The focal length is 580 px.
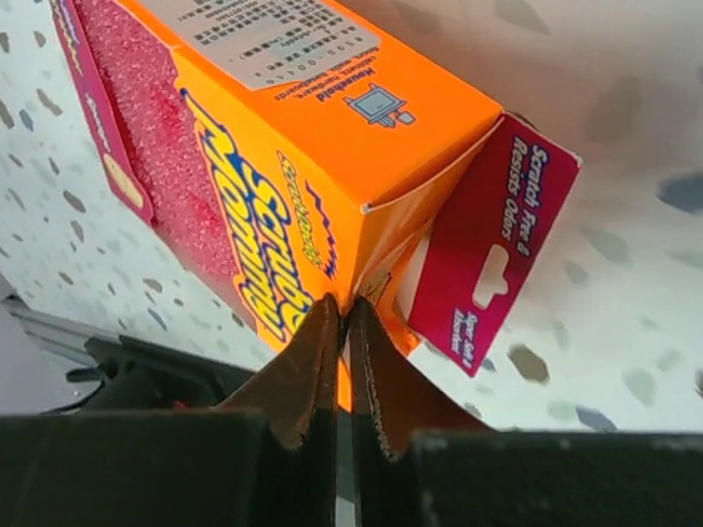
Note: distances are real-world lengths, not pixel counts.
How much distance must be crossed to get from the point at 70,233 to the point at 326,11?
1.106 ft

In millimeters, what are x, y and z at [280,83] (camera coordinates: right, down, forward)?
(-15, -38, 122)

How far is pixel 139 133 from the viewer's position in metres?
0.177

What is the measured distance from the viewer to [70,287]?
19.46 inches

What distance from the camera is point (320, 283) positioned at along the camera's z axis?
141 mm

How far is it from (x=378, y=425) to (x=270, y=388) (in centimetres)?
2.2

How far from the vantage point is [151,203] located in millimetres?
206

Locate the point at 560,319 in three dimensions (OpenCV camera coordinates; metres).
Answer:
(0.070, 0.019, 0.196)

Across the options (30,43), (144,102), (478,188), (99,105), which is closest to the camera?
(478,188)

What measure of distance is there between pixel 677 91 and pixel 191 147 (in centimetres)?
11.9

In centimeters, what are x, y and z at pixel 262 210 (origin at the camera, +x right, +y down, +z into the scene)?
(-2.2, -1.3, 14.2)

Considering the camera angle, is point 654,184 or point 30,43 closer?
point 654,184

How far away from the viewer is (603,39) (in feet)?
0.438

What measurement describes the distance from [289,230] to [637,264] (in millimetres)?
101

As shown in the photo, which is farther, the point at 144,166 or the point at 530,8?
the point at 144,166

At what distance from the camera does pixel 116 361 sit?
502mm

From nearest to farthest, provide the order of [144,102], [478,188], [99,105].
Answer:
1. [478,188]
2. [144,102]
3. [99,105]

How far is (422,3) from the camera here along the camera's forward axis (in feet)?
0.503

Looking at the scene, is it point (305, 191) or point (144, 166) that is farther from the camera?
point (144, 166)

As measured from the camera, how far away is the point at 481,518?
31 millimetres

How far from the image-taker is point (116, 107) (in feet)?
0.583

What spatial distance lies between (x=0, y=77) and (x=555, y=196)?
327 mm

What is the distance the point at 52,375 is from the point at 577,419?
66.2cm
